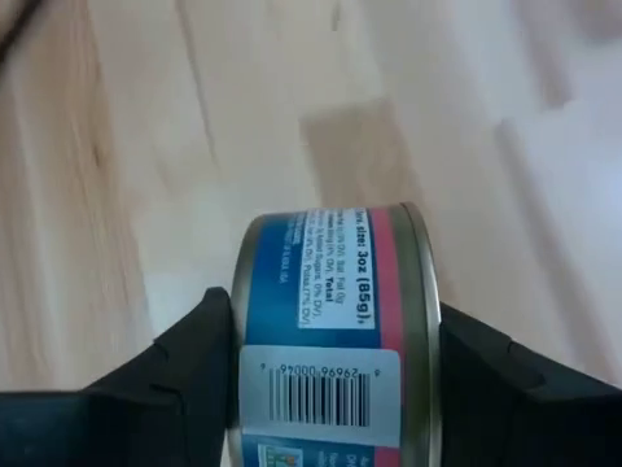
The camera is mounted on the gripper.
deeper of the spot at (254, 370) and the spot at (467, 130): spot at (467, 130)
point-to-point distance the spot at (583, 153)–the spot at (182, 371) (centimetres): 21.9
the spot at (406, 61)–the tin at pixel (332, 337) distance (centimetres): 17.2
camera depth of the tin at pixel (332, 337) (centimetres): 8.4
